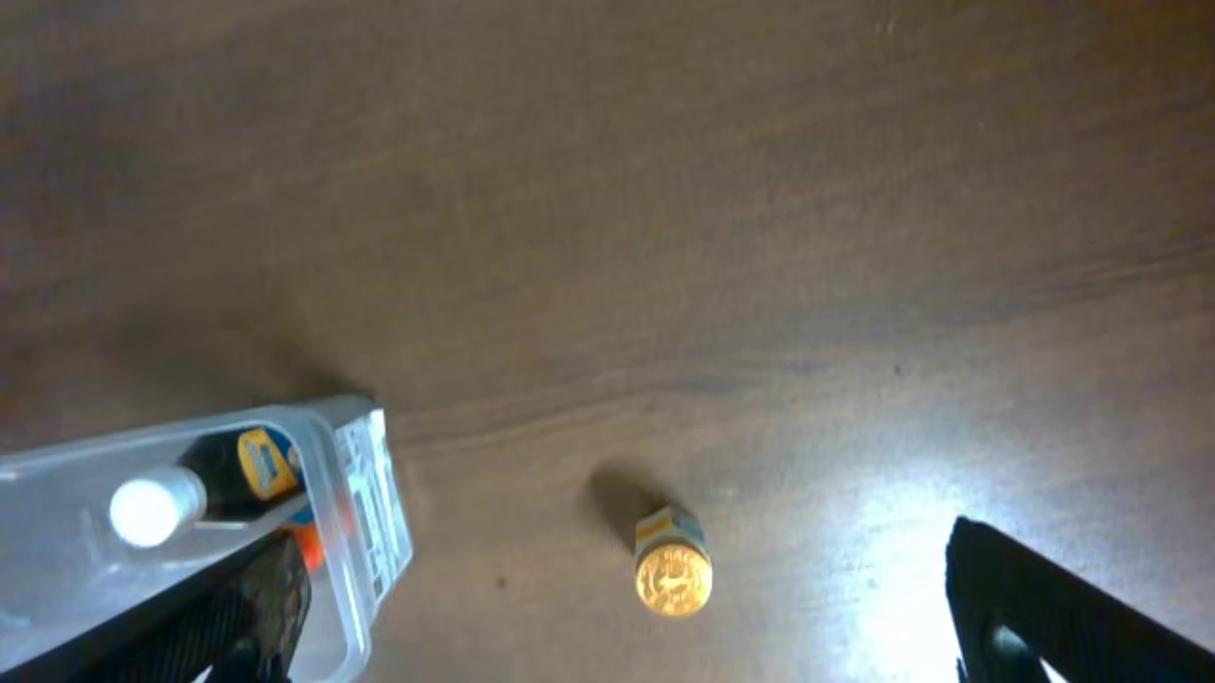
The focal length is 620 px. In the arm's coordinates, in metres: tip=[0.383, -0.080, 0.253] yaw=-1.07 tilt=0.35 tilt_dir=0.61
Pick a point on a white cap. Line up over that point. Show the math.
White cap: at (158, 501)
Where the gripper would land: (624, 364)
Offset right in the picture ≈ -0.194 m
Offset up in the picture ≈ -0.046 m
Picture right, in the arm's axes = (cos(yaw), sin(yaw)) = (cos(-1.07), sin(-1.07)) = (0.480, -0.877)
Picture up, in the arm's axes = (-sin(yaw), cos(yaw)) = (0.877, 0.480)
Move = offset right * picture right + offset up * picture up = -0.194 * (0.480, -0.877) + (-0.046) * (0.877, 0.480) = (-0.133, 0.148) m
Goal = tip + move = (0.383, -0.080) + (-0.133, 0.148) = (0.250, 0.068) m
Distance to move = sqrt((-0.133)^2 + 0.148^2) = 0.199 m
Lined up before the move (within 0.02 m)? 0.199 >= 0.02, so no
